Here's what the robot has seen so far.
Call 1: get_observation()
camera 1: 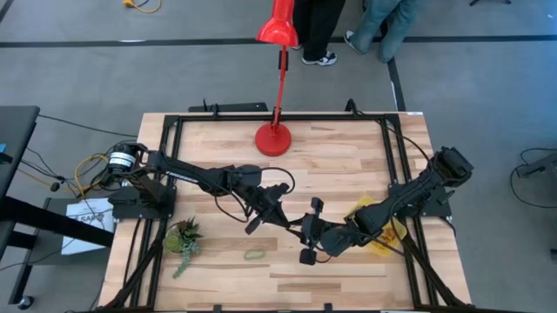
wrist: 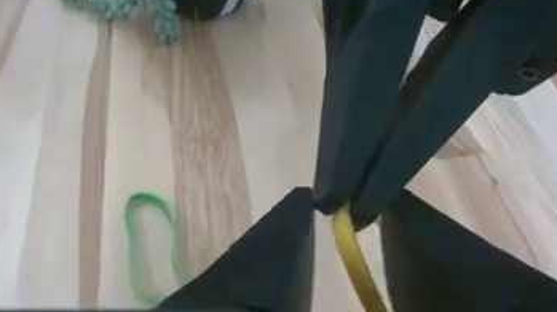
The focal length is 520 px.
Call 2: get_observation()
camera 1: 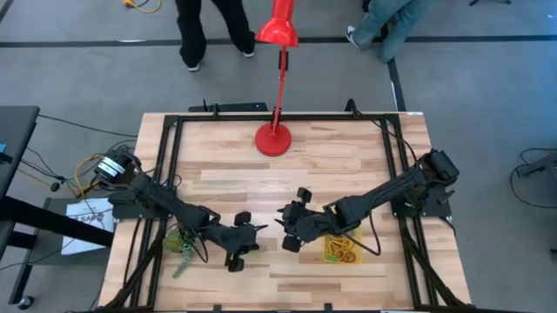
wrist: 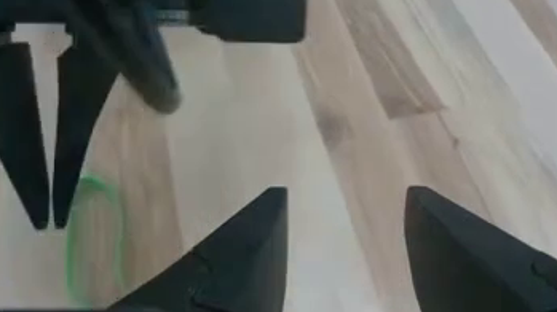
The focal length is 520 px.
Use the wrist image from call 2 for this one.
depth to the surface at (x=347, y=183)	28.9 cm
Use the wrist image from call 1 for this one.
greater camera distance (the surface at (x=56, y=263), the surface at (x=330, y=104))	The surface at (x=56, y=263)
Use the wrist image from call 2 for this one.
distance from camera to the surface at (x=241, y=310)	6.3 cm
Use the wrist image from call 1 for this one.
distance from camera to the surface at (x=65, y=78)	39.7 cm
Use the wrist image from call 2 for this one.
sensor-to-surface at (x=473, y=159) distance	30.1 cm
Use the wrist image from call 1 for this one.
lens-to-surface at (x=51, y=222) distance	31.6 cm
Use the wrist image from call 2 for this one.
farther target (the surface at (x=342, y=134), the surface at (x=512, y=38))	The surface at (x=512, y=38)
